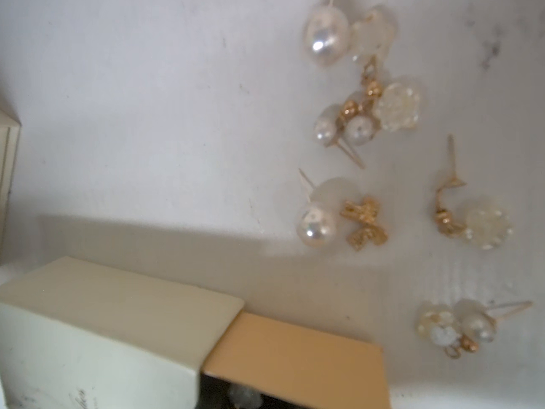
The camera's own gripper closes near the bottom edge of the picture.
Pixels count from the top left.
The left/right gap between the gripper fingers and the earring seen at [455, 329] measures 2.5 in to the right.
